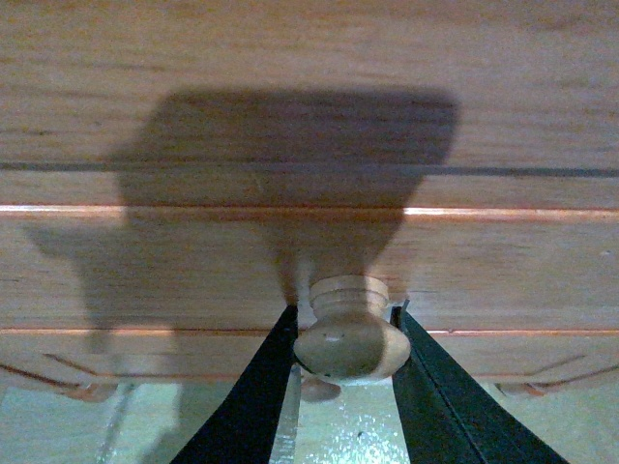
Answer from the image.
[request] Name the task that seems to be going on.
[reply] Gripping a knob, perhaps to open a drawer
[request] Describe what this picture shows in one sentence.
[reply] A gripper with two black fingers is positioned around a round, light-coloured knob on the front of a piece of wooden furniture, with shadows cast across the wood.
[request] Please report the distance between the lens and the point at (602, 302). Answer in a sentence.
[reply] The camera sees the point at (602, 302) at a depth of 0.099m.
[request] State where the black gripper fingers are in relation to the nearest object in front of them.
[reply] The black fingers are on either side of the round knob.
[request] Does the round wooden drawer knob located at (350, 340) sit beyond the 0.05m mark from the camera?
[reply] yes
